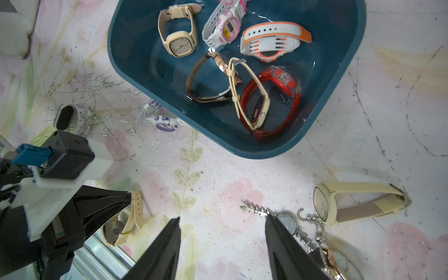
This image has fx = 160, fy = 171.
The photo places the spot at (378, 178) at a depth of 6.6 in.
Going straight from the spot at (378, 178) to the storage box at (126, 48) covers 13.0 in.
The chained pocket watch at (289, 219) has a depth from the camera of 7.3 in.
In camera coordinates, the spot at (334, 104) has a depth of 7.1 in.
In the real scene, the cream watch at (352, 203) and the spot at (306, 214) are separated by 2.0 in, point to point.
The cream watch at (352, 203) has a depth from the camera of 6.9 in.
